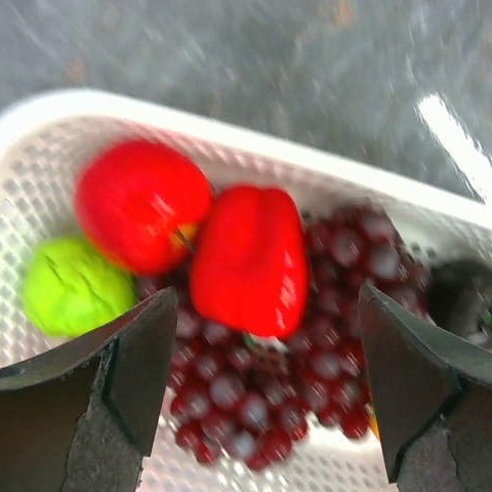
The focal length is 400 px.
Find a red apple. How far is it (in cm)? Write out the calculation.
Position in the image: (137, 205)
Edges: (96, 156), (186, 247)
Size in the image = √((186 - 96)² + (247 - 156)²) = 128 px
Actual size ≈ 7.1 cm
Distance = focal length × actual size / size in the image = 400 × 7.1 / 128 = 22.2 cm
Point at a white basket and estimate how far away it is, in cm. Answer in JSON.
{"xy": [9, 165], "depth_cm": 20.7}
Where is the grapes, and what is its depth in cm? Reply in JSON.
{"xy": [246, 390], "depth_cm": 25.6}
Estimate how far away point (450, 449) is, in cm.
7.5
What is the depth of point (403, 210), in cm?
24.3
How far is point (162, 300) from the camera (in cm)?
13.0
